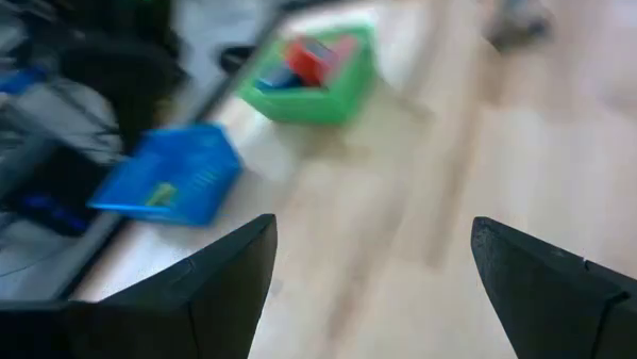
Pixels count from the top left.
Question: Is the small green box @ (324, 104) less than 47 centimeters from where the fingers end?
Answer: Yep.

